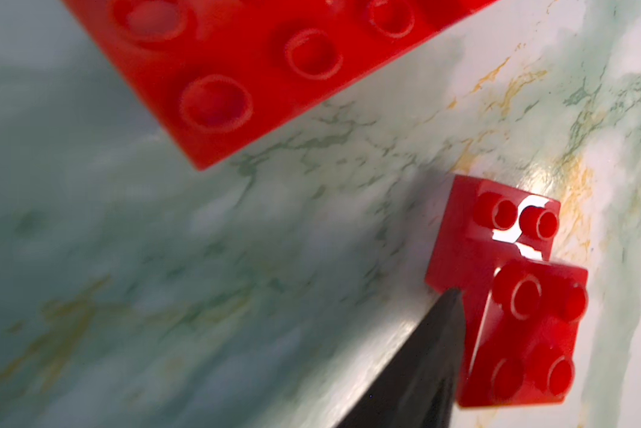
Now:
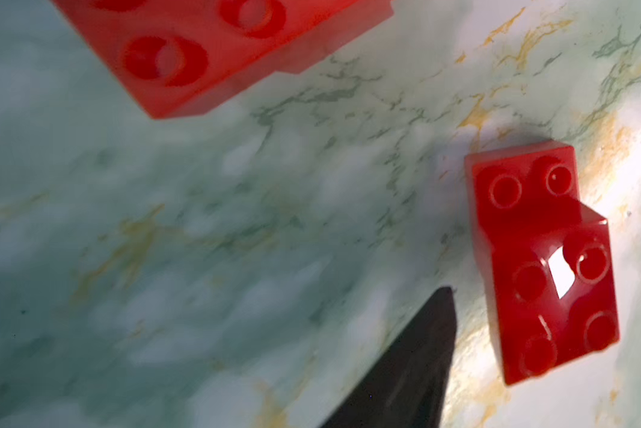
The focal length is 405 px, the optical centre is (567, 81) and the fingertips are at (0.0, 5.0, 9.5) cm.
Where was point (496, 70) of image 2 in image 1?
[484, 116]
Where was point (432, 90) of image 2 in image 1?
[425, 135]
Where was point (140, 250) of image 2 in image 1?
[70, 339]
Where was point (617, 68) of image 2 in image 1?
[582, 115]
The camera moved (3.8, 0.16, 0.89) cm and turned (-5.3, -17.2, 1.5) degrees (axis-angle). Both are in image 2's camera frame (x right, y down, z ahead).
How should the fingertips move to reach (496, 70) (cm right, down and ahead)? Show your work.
Same point in image 1: (484, 116)
Lens distortion: small
With the camera's turn undone = (484, 116) rotated by (5.3, 17.2, -1.5) degrees = (607, 78)
Disparity in x = 607 - 496 = 111 px
Pixels from centre = 607 - 567 = 40 px
Depth = (focal length * move right - pixels from centre * move ahead) / disparity = (405 * 3.8 - 40 * 0.89) / 111 = (1539 - 35.6) / 111 = 1503.4 / 111 = 13.5 cm
Right of the camera = (x - centre x) * depth / focal length = (496 - 567) * 13.5 / 405 = -2.4 cm
Down from the camera = (y - centre y) * depth / focal length = (70 - 81) * 13.5 / 405 = -0.4 cm
Offset = (right, down, depth) - fingertips = (-2.4, -0.4, 13.5) - (0.0, 5.0, 9.5) = (-2.4, -5.4, 4.0) cm
Would the fingertips close on that exact spot? no
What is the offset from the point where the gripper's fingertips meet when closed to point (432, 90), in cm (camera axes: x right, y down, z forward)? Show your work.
Same point in image 1: (425, 135)
Lens distortion: small
With the camera's turn undone = (425, 135) rotated by (5.3, 17.2, -1.5) degrees = (554, 97)
Disparity in x = 554 - 432 = 122 px
Pixels from centre = 554 - 567 = -13 px
Depth = (focal length * move right - pixels from centre * move ahead) / disparity = (405 * 3.8 - (-13) * 0.89) / 122 = (1539 - (-11.57)) / 122 = 1550.57 / 122 = 12.7 cm
Right of the camera = (x - centre x) * depth / focal length = (432 - 567) * 12.7 / 405 = -4.2 cm
Down from the camera = (y - centre y) * depth / focal length = (90 - 81) * 12.7 / 405 = 0.3 cm
Offset = (right, down, depth) - fingertips = (-4.2, 0.3, 12.7) - (0.0, 5.0, 9.5) = (-4.2, -4.7, 3.2) cm
Would the fingertips close on that exact spot? no
